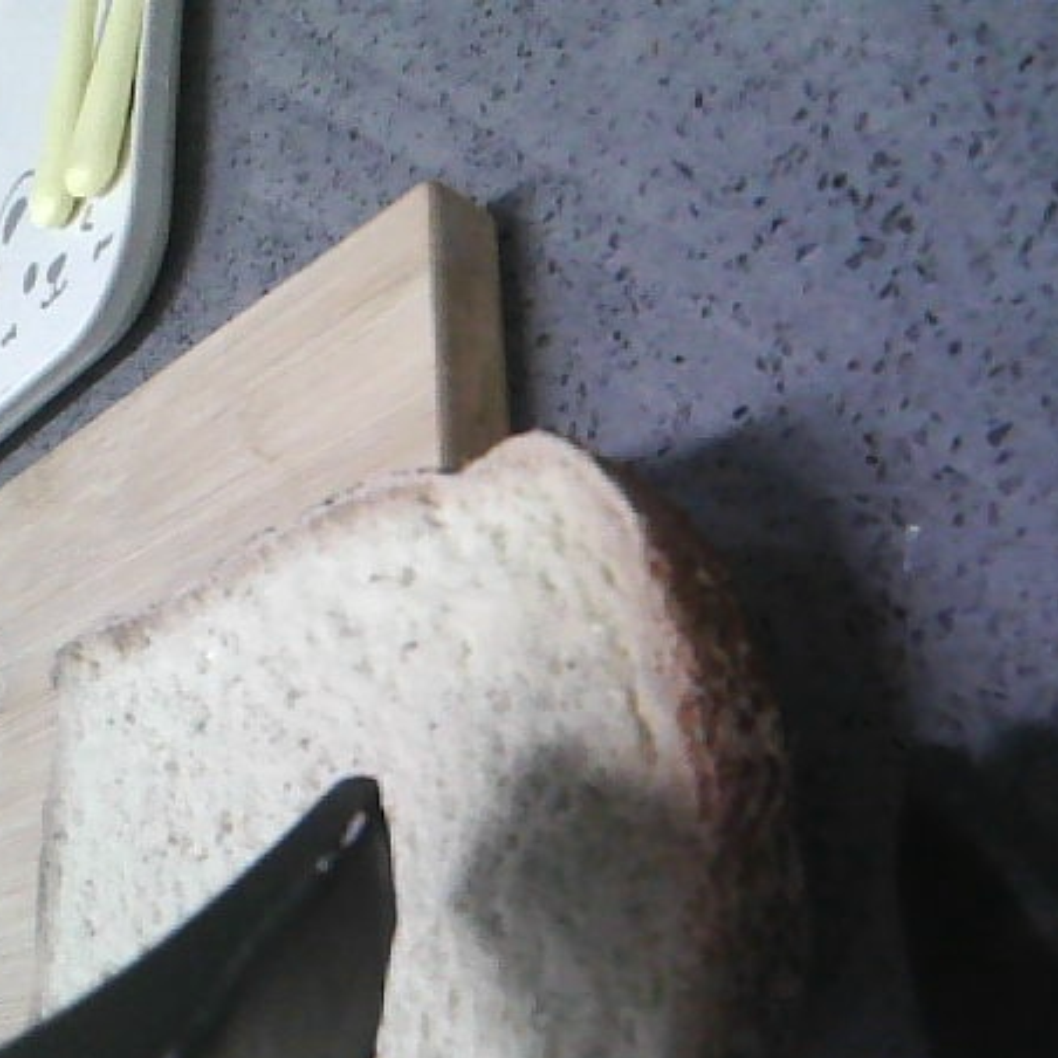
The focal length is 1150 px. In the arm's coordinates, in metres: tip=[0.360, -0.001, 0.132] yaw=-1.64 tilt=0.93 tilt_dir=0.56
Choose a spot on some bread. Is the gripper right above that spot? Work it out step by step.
Bread: at (506, 637)
Spot straight below the gripper: (667, 851)
Gap right in the picture ~ -0.023 m
Gap up in the picture ~ 0.025 m
Picture right, in the arm's axes = (cos(yaw), sin(yaw)) = (cos(-1.64), sin(-1.64)) = (-0.069, -0.998)
Picture up, in the arm's axes = (-sin(yaw), cos(yaw)) = (0.998, -0.069)
Move = gap right * picture right + gap up * picture up = -0.023 * (-0.069, -0.998) + 0.025 * (0.998, -0.069) = (0.027, 0.021) m
New position = tip + move = (0.360, -0.001) + (0.027, 0.021) = (0.387, 0.020) m
Distance to move = sqrt(0.027**2 + 0.021**2) = 0.034 m
Lined up (within 0.02 m)? 0.034 >= 0.02, so no
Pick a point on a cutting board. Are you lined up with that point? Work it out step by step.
Cutting board: at (361, 373)
Spot straight below the gripper: (667, 851)
Gap right in the picture ~ -0.076 m
Gap up in the picture ~ 0.087 m
Picture right, in the arm's axes = (cos(yaw), sin(yaw)) = (cos(-1.64), sin(-1.64)) = (-0.069, -0.998)
Picture up, in the arm's axes = (-sin(yaw), cos(yaw)) = (0.998, -0.069)
Move = gap right * picture right + gap up * picture up = -0.076 * (-0.069, -0.998) + 0.087 * (0.998, -0.069) = (0.092, 0.070) m
New position = tip + move = (0.360, -0.001) + (0.092, 0.070) = (0.452, 0.069) m
Distance to move = sqrt(0.092**2 + 0.070**2) = 0.116 m
Lined up (within 0.02 m)? 0.116 >= 0.02, so no
